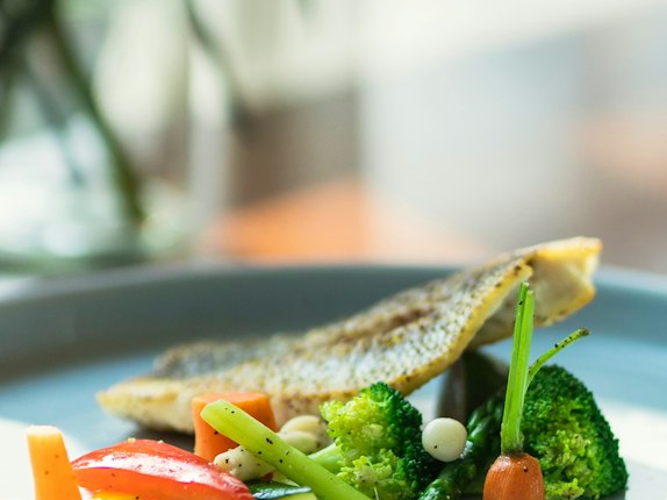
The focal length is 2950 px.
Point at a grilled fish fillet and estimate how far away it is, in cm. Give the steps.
Position in the image: (365, 340)
Edges: (106, 408), (592, 272)
Size in the image = sqrt((592 - 106)^2 + (408 - 272)^2) = 505 px
Real size ≈ 12.8 cm
Distance = focal length * real size / size in the image = 2950 * 12.8 / 505 = 74.8 cm
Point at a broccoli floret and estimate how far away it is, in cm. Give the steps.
Position in the image: (571, 438)
Edges: (540, 371), (596, 497)
Size in the image = sqrt((596 - 540)^2 + (497 - 371)^2) = 138 px
Real size ≈ 3.3 cm
Distance = focal length * real size / size in the image = 2950 * 3.3 / 138 = 70.5 cm
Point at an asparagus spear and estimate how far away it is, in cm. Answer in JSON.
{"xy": [454, 476], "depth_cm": 69.4}
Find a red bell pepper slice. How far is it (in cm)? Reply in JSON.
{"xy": [170, 480], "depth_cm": 67.2}
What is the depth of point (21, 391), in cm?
79.5
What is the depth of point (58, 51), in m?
0.96
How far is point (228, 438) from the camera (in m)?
0.70
